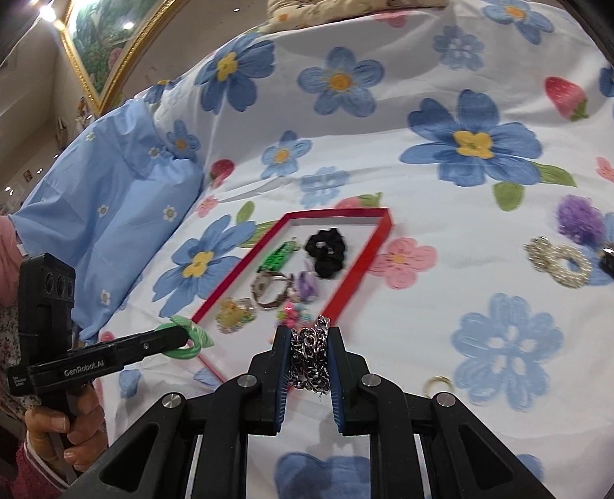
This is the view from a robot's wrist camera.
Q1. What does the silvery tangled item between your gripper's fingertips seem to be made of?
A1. It seems to be made of metal.

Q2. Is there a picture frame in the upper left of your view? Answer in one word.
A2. Yes

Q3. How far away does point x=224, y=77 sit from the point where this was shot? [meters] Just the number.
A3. 0.507

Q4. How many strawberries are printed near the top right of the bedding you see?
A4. There is one strawberry printed there.

